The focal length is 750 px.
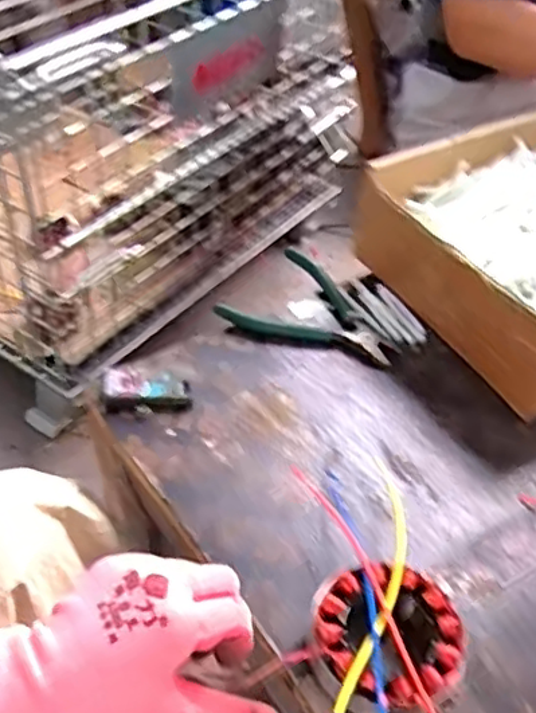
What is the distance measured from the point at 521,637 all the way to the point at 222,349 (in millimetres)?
303

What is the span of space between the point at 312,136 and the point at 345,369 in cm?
92.0

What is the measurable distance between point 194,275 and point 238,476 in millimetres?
854

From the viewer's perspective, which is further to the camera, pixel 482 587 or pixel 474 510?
pixel 474 510

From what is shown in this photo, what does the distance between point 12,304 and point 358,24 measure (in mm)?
710

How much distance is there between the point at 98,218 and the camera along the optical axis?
3.585ft

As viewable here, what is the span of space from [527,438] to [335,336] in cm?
16.9

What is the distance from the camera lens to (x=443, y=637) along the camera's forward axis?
416mm

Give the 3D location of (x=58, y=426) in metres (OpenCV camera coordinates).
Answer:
(-0.349, 0.122, 1.240)

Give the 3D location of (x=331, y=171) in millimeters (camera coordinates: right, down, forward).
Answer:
(124, -355, 1542)

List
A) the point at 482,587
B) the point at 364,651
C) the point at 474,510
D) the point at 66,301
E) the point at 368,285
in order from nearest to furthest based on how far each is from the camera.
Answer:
the point at 364,651 → the point at 482,587 → the point at 474,510 → the point at 368,285 → the point at 66,301

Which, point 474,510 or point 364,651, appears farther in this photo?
point 474,510

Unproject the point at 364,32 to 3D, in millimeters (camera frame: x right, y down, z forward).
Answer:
(150, -496, 1246)

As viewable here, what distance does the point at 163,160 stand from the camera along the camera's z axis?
111.5cm

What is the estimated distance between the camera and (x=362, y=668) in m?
0.392

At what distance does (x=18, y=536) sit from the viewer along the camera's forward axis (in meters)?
0.447

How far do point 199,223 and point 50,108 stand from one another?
1.246ft

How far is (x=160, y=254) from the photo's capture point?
1234 millimetres

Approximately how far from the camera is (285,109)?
1301 mm

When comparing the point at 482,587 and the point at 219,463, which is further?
the point at 219,463

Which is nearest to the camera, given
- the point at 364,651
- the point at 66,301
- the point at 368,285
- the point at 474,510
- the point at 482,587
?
the point at 364,651

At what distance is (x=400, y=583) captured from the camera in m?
0.434

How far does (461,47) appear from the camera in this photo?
0.963 meters
